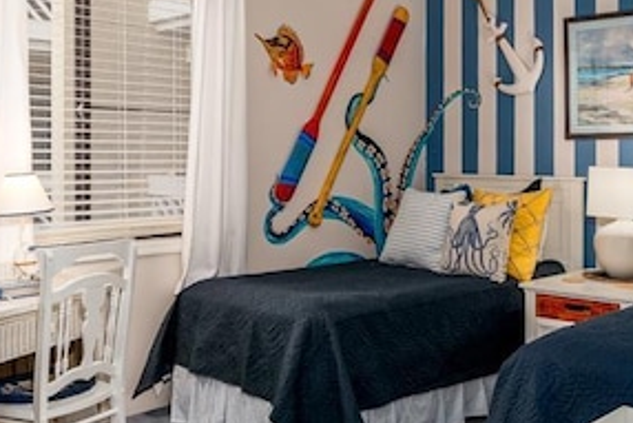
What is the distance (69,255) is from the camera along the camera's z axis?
2647 mm

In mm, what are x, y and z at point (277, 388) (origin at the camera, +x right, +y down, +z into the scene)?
(-141, 655, 3166)

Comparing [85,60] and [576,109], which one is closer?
[85,60]

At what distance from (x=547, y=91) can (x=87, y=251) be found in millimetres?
2797

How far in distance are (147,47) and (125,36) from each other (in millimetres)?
120

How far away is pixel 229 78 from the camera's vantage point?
3927mm

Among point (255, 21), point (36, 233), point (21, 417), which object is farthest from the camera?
point (255, 21)

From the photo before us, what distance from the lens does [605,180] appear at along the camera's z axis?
391 centimetres

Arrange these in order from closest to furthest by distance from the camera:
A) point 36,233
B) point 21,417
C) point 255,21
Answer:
point 21,417 < point 36,233 < point 255,21

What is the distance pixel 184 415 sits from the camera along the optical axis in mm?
3739

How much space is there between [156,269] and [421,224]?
4.45 feet

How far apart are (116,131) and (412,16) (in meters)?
2.20

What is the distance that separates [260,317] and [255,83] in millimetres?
1394

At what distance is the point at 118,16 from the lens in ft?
12.1

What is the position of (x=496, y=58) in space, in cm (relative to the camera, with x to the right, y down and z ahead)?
(107, -91, 474)

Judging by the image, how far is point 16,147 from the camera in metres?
3.23

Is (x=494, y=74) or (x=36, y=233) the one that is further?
(x=494, y=74)

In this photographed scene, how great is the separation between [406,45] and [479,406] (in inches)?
90.4

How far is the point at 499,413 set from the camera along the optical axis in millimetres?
2487

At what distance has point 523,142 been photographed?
463cm

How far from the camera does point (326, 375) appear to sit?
3128mm

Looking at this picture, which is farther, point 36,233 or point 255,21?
point 255,21

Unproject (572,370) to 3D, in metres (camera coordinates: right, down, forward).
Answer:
(0.73, 0.45, 2.35)
